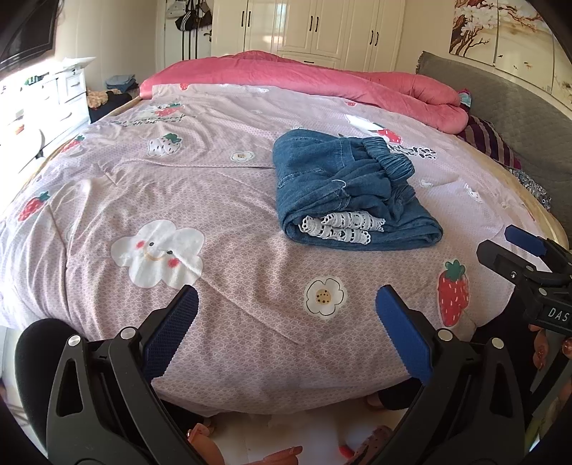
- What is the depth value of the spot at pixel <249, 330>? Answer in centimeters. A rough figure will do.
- 15 cm.
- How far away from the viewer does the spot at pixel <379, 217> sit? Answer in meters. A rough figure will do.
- 0.20 m.
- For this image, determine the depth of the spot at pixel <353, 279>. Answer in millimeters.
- 179 mm.
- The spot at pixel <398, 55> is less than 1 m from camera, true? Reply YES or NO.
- NO.
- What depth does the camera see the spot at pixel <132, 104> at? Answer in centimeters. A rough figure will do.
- 61 cm.
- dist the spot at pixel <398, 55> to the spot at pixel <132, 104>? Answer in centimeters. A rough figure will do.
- 315 cm.
